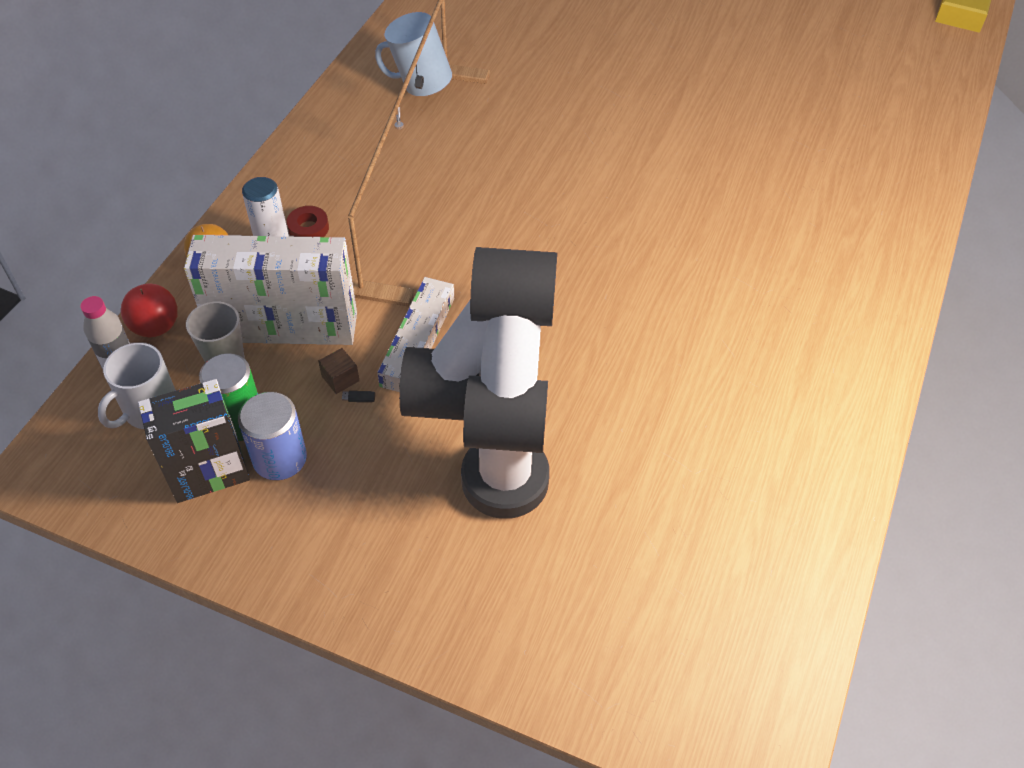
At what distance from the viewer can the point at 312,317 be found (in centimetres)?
153.2

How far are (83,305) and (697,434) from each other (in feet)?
2.829

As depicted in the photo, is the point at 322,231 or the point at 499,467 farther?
the point at 322,231

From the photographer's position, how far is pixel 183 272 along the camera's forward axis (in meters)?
1.664

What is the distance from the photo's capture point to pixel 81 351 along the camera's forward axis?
8.931 feet

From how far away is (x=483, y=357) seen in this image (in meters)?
1.287

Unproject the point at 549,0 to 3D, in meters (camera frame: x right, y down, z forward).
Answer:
(0.074, -0.758, 2.103)

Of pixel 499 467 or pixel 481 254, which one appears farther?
pixel 499 467

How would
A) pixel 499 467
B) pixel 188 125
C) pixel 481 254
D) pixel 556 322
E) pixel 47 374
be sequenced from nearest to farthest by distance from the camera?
pixel 481 254 < pixel 499 467 < pixel 556 322 < pixel 47 374 < pixel 188 125

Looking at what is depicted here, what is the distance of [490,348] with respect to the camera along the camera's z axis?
1.272 meters

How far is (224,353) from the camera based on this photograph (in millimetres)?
1483

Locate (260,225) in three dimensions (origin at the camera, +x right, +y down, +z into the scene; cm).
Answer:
(-38.2, -24.1, 161.6)

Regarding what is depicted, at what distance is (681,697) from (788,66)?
49.05 inches

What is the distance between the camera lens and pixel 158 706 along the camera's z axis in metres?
2.182

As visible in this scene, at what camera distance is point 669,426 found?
150.4 centimetres

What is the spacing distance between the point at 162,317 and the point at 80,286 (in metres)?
1.470

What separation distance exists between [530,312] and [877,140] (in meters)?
0.943

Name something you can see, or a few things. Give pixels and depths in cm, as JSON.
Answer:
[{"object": "mug", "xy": [133, 372], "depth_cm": 149.6}]
